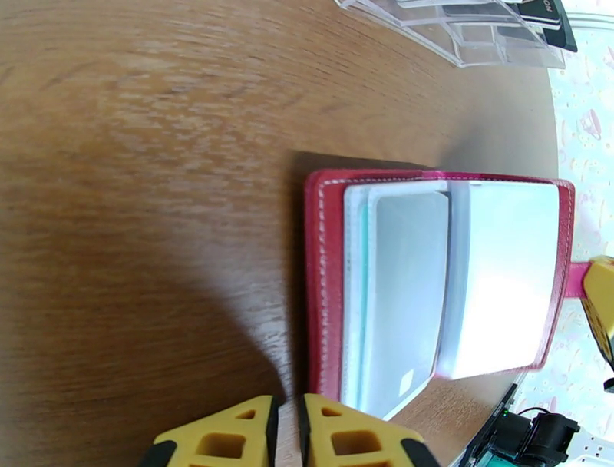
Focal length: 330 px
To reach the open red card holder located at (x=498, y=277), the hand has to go right.
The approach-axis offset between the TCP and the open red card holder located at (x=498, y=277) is 3 cm.
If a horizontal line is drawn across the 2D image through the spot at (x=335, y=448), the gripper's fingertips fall above it.
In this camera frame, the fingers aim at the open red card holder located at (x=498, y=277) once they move up.
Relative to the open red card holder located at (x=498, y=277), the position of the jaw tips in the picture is lower.
